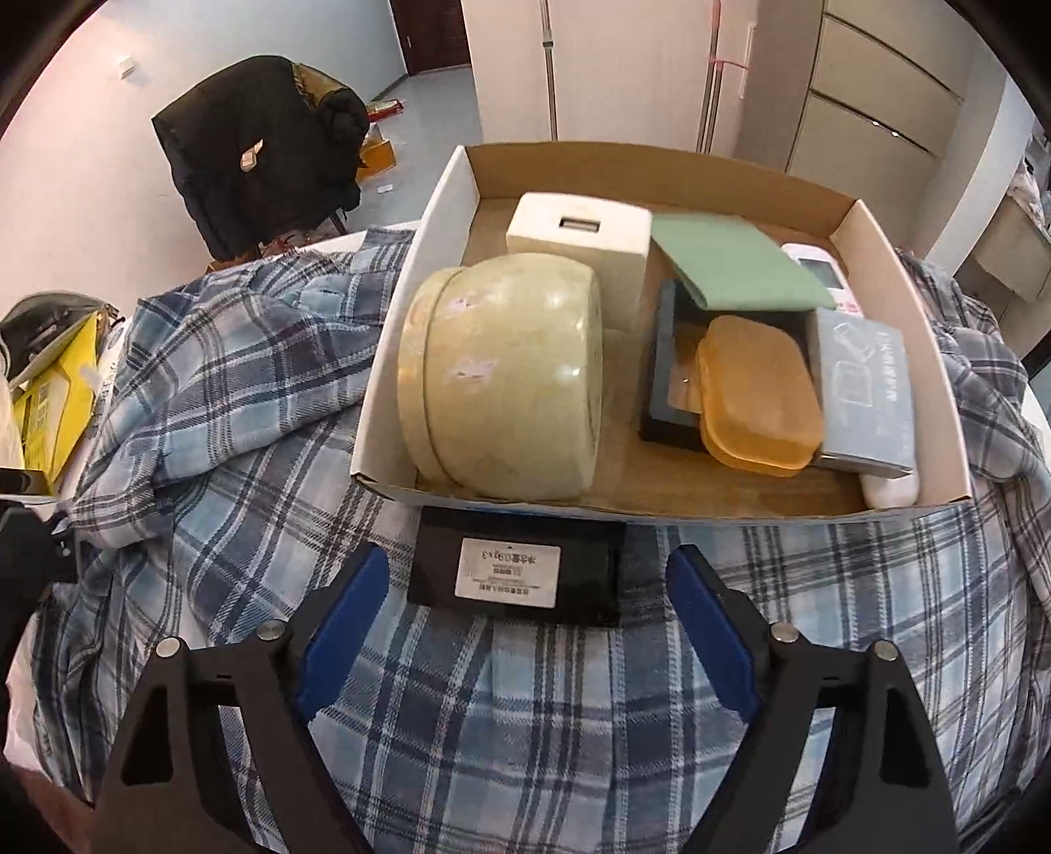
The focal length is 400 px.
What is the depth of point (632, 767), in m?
0.102
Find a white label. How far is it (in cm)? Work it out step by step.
Position in the image: (512, 573)
Edges: (459, 568), (557, 577)
Apparent span = sqrt((557 - 459)**2 + (577 - 568)**2) = 98 px
Physical span ~ 3.0 cm
Distance from the camera = focal length * physical span / apparent span = 400 * 3.0 / 98 = 12.2 cm
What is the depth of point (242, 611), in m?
0.126
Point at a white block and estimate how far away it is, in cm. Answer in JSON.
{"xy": [603, 235], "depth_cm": 10.8}
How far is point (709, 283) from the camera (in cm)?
13.8
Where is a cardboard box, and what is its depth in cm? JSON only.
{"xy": [644, 481], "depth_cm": 14.0}
